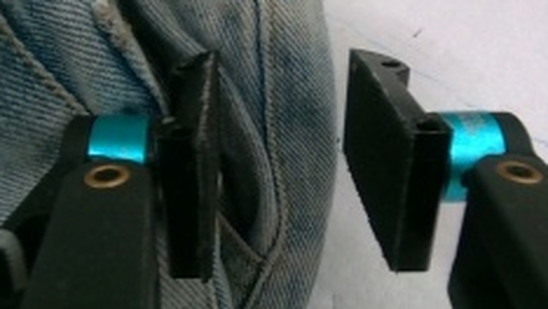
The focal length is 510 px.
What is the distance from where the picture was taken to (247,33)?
10.2 centimetres

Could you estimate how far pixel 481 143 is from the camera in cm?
8.5

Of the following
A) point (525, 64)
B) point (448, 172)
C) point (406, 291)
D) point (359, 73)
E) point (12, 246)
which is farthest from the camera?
point (525, 64)

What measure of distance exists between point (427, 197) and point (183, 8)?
2.31 inches

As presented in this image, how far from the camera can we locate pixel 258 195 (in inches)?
4.29

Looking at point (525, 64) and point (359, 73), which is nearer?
point (359, 73)

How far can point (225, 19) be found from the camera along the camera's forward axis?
0.101 m

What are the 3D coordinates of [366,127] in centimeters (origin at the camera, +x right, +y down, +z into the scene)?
(1.8, -0.5, 10.1)

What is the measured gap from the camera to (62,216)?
0.205 ft

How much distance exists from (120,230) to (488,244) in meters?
0.049

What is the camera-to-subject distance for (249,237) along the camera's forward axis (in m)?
0.114

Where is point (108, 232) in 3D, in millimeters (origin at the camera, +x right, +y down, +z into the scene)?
(-20, 9, 61)

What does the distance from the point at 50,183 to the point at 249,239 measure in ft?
0.165

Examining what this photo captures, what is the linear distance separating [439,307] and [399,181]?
0.215 feet

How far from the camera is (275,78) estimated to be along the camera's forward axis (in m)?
0.106

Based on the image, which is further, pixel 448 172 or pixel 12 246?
pixel 448 172

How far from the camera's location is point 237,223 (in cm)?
11.6

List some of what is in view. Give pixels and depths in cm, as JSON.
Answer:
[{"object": "shorts", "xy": [240, 19], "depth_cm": 10.1}]
